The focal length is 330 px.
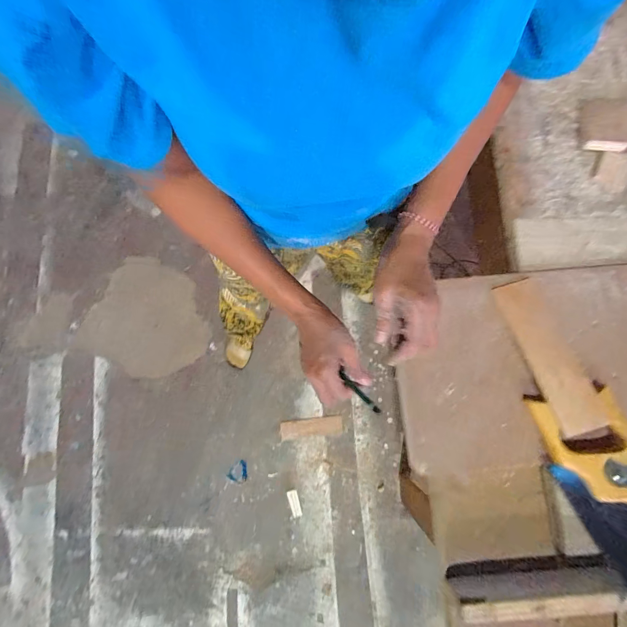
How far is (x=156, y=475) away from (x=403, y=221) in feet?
4.029

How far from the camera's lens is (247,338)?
3.683ft

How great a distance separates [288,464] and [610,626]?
90.7 cm

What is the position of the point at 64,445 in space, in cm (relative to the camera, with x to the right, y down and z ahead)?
(-89.0, 47.2, 116.6)

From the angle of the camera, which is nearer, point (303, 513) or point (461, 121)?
point (461, 121)

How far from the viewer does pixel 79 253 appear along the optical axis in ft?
4.217

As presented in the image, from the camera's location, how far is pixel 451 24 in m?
0.167

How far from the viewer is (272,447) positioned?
1134 mm

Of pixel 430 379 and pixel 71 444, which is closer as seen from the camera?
pixel 430 379

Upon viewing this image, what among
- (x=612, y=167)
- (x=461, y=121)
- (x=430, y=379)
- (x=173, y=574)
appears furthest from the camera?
(x=173, y=574)

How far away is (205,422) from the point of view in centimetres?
114.8

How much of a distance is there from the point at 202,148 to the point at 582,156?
1.647ft

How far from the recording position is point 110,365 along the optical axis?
121.4 cm

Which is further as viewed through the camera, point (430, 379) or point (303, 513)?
point (303, 513)

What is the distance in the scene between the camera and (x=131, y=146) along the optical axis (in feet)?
0.764

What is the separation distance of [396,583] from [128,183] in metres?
1.744

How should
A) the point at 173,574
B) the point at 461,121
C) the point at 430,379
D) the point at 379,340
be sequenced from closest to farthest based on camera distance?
the point at 461,121 < the point at 379,340 < the point at 430,379 < the point at 173,574

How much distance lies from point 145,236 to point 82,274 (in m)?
0.283

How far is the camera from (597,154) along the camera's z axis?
1.445 feet

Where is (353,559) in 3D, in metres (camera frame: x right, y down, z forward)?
(0.129, 0.796, 1.056)

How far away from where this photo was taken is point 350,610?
3.368 feet

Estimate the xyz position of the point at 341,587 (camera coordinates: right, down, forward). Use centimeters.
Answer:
(8.8, 87.1, 103.8)

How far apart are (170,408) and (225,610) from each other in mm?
666
